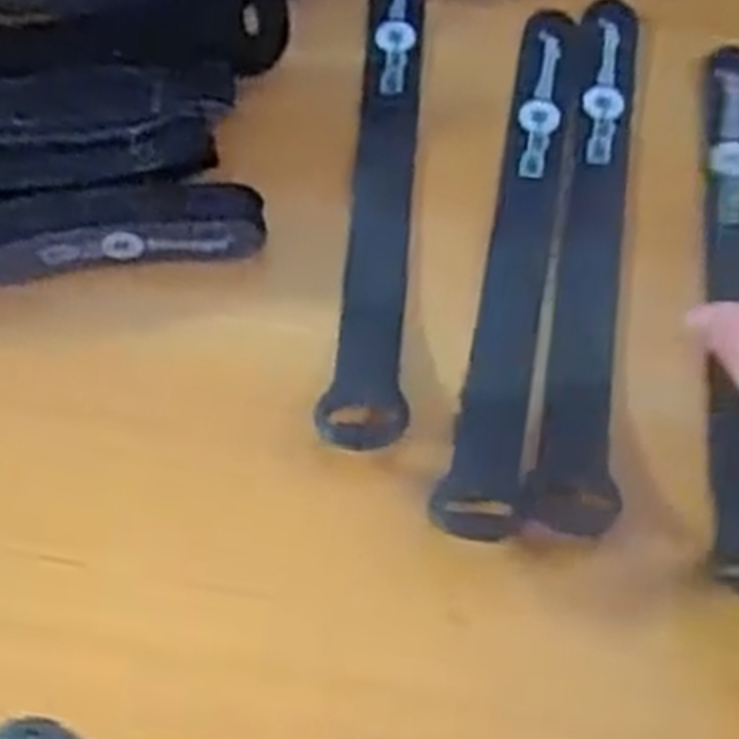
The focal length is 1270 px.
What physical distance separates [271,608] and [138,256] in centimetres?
11.7

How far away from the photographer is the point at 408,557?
1.189 ft

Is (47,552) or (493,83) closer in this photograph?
(47,552)

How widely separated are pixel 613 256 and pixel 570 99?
0.07 meters

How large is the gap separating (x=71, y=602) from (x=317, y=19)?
0.22 meters

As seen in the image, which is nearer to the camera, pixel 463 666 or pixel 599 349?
pixel 463 666

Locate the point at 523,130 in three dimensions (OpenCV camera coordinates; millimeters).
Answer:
(52, -80, 436)

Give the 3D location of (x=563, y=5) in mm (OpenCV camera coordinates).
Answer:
(70, -130, 466)

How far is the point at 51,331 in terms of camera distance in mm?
392

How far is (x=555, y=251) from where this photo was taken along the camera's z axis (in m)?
0.41

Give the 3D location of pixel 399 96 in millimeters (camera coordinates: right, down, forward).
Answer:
(10, -93, 441)

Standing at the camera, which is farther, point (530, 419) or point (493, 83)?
point (493, 83)

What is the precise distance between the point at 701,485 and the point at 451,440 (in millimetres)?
73

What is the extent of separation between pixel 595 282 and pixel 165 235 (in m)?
0.14

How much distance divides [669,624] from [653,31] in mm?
219

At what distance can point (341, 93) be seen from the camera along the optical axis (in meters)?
0.44

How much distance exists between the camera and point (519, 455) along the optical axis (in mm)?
375

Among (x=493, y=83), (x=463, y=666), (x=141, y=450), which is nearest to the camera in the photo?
(x=463, y=666)

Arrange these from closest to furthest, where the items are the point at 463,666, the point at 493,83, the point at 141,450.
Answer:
1. the point at 463,666
2. the point at 141,450
3. the point at 493,83

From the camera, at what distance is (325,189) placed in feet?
1.37

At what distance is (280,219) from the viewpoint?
0.41 m

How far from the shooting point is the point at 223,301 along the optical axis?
0.40 metres

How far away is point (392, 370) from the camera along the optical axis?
38.6 centimetres
